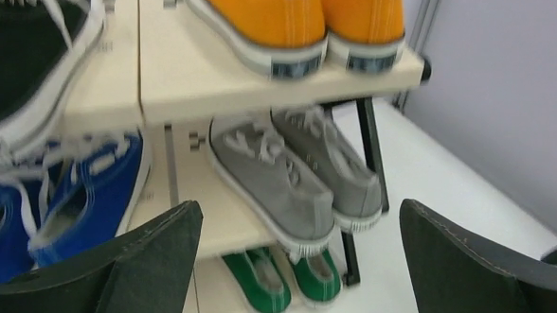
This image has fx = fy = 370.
Operator: Horizontal alignment with the orange shoe at <260, 3> requires moving which way, left or right?
Robot: left
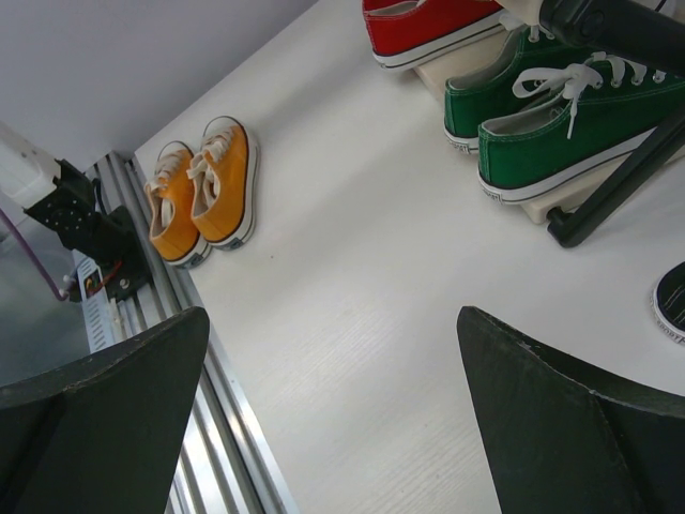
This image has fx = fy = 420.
Operator: Horizontal alignment with the black shoe at <669, 291> requires moving which way, left or right?
Robot: right
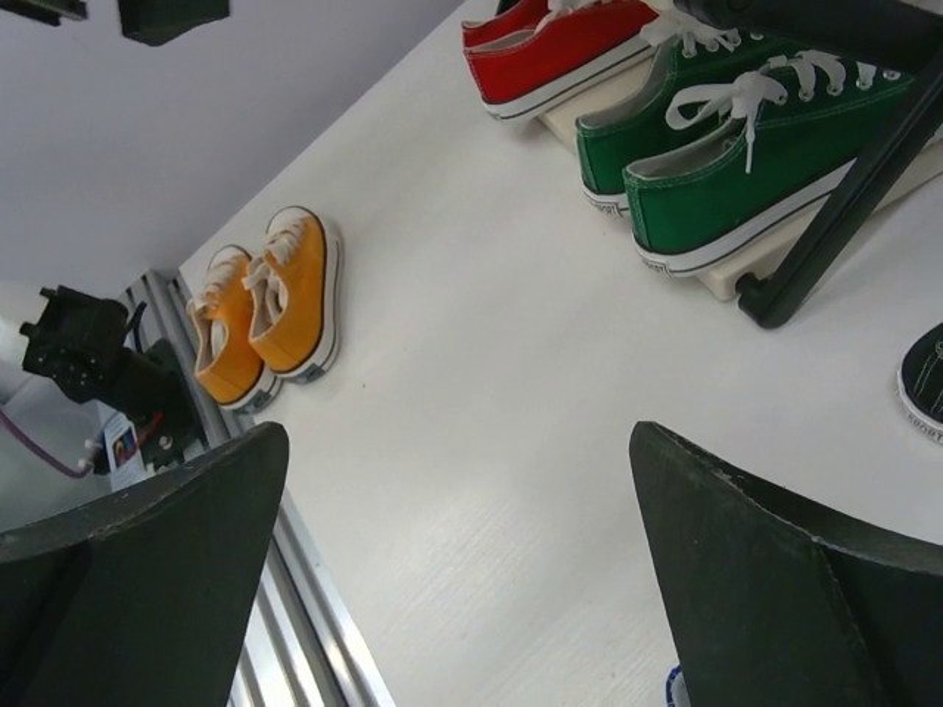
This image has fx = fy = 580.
Operator: Horizontal alignment with the black shoe at <921, 368> requires moving which way, left or right?
Robot: right
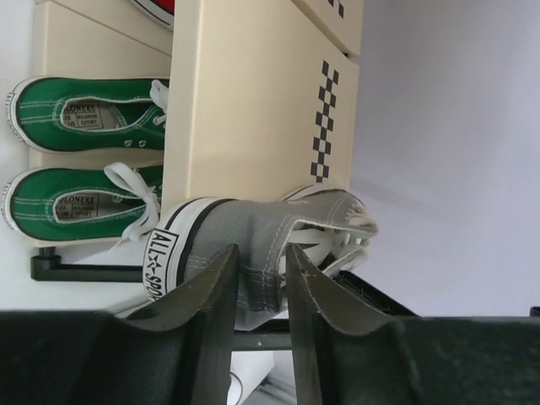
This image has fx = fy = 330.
Operator: Horizontal alignment with the grey shoe at <342, 242> requires moving which way, left or right?
Robot: right
